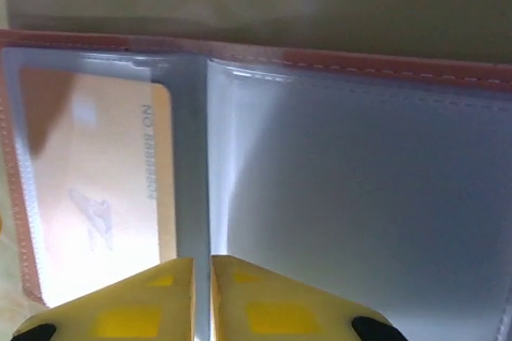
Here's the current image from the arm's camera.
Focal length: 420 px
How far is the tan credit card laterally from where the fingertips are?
left: 2.6 cm

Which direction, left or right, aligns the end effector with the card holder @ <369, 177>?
right

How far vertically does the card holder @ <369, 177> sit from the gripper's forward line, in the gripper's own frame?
up: 2.5 cm

